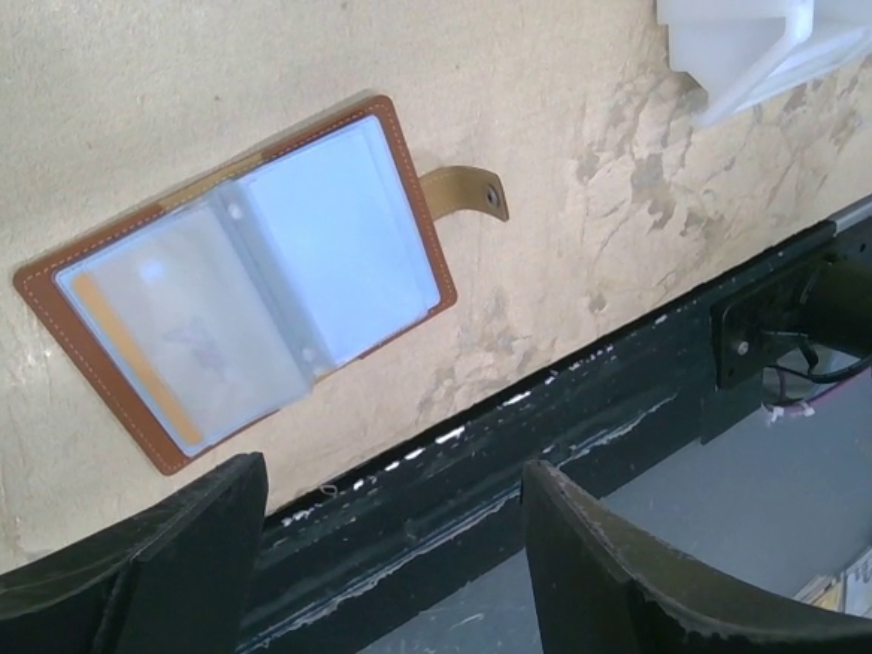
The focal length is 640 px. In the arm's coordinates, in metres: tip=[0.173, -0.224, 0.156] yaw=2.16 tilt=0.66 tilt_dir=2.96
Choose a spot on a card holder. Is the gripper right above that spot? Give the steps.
Card holder: pixel (269, 272)
Where the gripper would land: (240, 309)
Error right in the picture ≈ 0.013 m
Error up in the picture ≈ 0.014 m
Picture right, in the arm's axes = (cos(yaw), sin(yaw)) = (cos(2.16), sin(2.16)) = (-0.556, 0.831)
Picture up, in the arm's axes = (-sin(yaw), cos(yaw)) = (-0.831, -0.556)
Move = error right × picture right + error up × picture up = 0.013 × (-0.556, 0.831) + 0.014 × (-0.831, -0.556) = (-0.019, 0.003) m
New position = tip + move = (0.173, -0.224) + (-0.019, 0.003) = (0.154, -0.221) m
Length of the move = √((-0.019)² + 0.003²) = 0.019 m
Lined up (within 0.02 m)? 0.019 < 0.02, so yes
